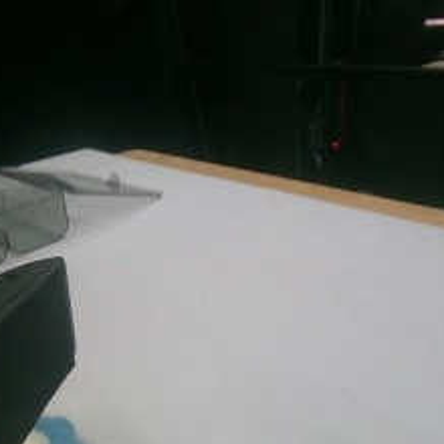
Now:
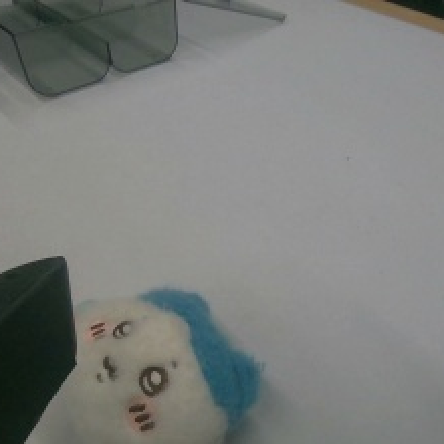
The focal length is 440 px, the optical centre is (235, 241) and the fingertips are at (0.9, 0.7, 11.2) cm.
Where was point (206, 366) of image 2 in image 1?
out of view
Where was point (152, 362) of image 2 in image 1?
out of view
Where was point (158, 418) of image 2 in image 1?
out of view
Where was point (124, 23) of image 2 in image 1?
[24, 214]
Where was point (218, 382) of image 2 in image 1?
out of view
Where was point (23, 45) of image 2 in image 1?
out of view
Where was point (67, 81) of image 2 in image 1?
out of view
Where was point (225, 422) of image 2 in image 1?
out of view
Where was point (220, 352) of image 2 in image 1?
out of view
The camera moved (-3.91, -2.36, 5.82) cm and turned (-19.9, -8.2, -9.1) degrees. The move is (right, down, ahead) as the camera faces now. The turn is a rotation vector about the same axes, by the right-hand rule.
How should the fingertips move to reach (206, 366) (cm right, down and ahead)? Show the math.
Match in image 1: out of view, so can't triangulate
Depth ≈ 12.9 cm
Right of the camera = (x − centre x) × depth ÷ focal length = (206 − 235) × 12.9 ÷ 440 = -0.9 cm
Down from the camera = (y − centre y) × depth ÷ focal length = (366 − 241) × 12.9 ÷ 440 = 3.7 cm
From the fingertips = (right, down, depth) − fingertips = (-0.9, 3.7, 12.9) − (0.9, 0.7, 11.2) = (-1.8, 3.0, 1.7) cm
If I closed now, would that point be between the fingertips? no
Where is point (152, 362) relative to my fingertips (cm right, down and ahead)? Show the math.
Match in image 1: out of view, so can't triangulate
Depth ≈ 12.7 cm
Right of the camera = (x − centre x) × depth ÷ focal length = (152 − 235) × 12.7 ÷ 440 = -2.4 cm
Down from the camera = (y − centre y) × depth ÷ focal length = (362 − 241) × 12.7 ÷ 440 = 3.5 cm
From the fingertips = (right, down, depth) − fingertips = (-2.4, 3.5, 12.7) − (0.9, 0.7, 11.2) = (-3.3, 2.8, 1.5) cm
If I closed now, would that point be between the fingertips? no
